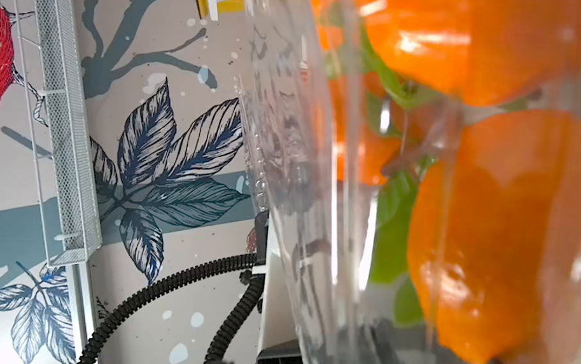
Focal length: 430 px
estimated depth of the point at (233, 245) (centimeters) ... 82.4
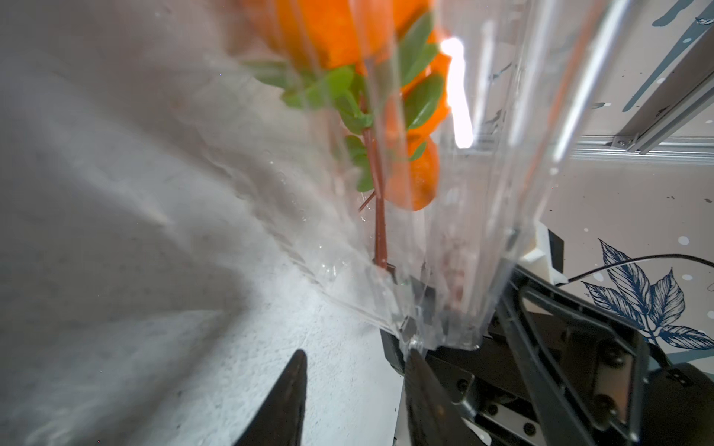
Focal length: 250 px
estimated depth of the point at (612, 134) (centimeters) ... 57.5
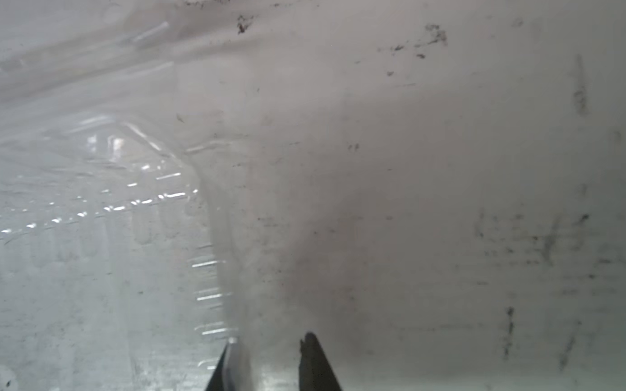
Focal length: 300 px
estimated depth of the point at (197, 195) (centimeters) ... 12.0
